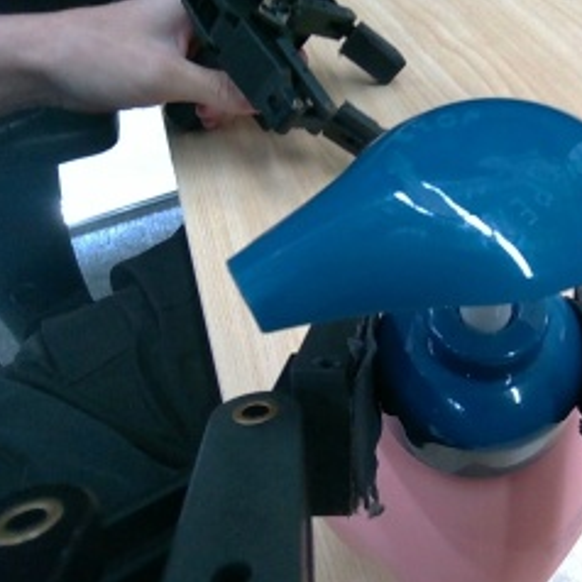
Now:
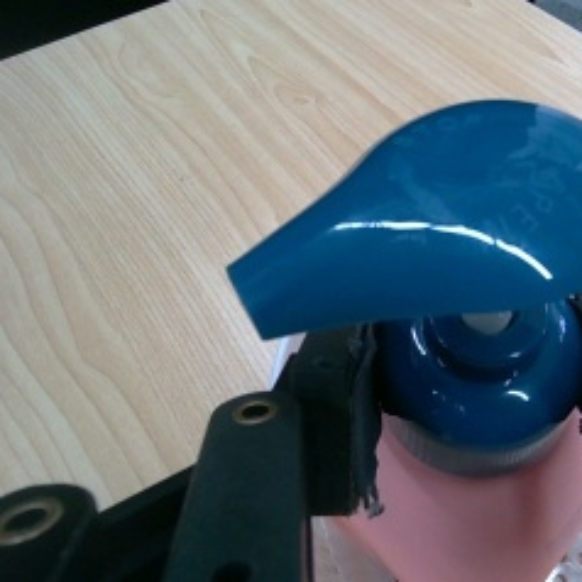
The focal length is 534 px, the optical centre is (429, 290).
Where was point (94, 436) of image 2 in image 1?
hidden
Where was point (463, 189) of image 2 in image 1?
moved
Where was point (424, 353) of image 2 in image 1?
moved
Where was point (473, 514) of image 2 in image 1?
moved
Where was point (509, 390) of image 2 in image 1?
moved
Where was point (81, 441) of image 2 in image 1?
hidden
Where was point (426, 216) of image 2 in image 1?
moved
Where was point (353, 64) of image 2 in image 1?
out of view
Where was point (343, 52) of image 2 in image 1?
out of view
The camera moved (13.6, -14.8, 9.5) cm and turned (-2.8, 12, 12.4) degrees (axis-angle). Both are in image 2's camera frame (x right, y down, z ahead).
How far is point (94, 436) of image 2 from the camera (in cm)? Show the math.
Match in image 1: hidden, so can't triangulate
Depth by eye: about 21.9 cm
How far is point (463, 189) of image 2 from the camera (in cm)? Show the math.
Match in image 1: it moved, so can't triangulate
Depth by eye: about 5.9 cm
